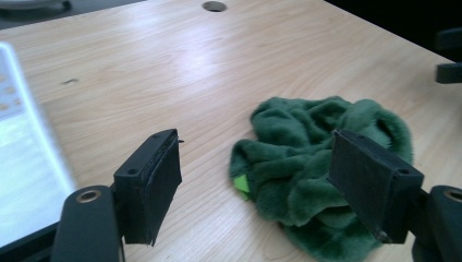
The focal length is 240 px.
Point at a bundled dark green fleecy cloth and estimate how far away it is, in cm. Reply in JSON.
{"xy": [279, 166], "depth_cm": 18.6}
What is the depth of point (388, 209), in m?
0.070
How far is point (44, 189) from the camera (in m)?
0.205
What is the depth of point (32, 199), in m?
0.199
